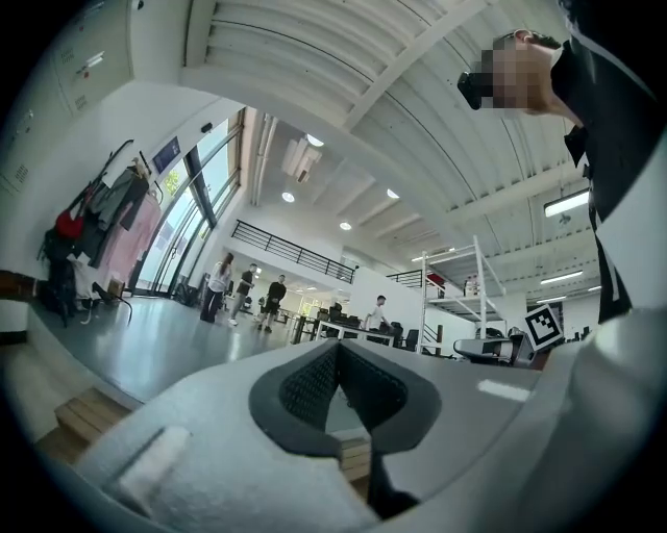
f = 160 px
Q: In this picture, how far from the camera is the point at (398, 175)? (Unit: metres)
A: 1.564 metres.
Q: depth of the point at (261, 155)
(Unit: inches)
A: 164.1 inches.
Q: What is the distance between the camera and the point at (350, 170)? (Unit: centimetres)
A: 552.6 centimetres.
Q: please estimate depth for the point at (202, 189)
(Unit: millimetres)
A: 2820 millimetres.
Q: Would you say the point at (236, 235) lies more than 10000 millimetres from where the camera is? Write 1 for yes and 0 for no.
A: 0
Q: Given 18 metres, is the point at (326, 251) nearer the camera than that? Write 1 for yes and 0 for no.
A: 1
